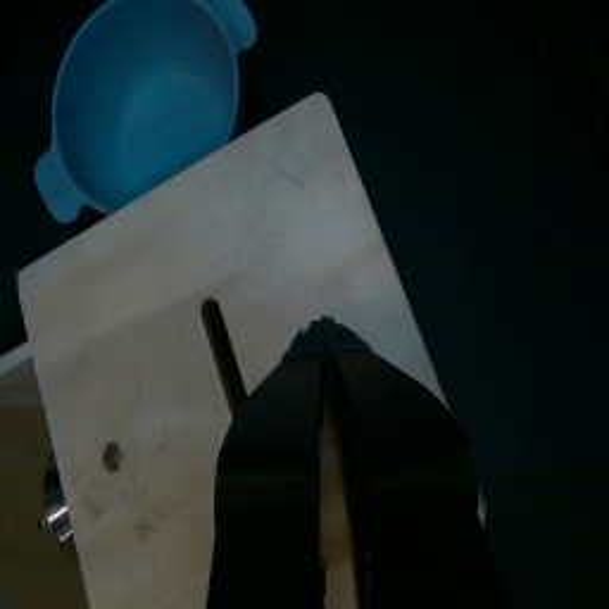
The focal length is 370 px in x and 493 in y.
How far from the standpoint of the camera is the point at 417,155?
303 mm

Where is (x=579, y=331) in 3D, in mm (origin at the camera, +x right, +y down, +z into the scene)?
(209, 15, 278)

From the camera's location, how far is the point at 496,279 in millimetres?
286

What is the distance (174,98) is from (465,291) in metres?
0.262

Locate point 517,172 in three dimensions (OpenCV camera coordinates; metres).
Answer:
(0.173, -0.080, 0.297)

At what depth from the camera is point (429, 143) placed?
0.304 meters

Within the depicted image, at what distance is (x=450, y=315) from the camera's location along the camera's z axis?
0.934 feet

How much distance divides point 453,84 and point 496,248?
4.36 inches

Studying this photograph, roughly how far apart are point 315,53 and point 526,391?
267 mm

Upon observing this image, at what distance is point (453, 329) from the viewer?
0.929 feet

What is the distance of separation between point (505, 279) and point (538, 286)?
0.083 ft

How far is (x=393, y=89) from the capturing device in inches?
12.29

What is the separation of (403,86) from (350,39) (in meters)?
0.056

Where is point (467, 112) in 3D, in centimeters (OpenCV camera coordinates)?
(13.7, -11.9, 30.6)

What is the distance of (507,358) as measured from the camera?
0.278 meters

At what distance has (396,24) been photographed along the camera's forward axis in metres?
0.321

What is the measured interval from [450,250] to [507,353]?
0.235 feet

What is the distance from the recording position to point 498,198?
29.5cm
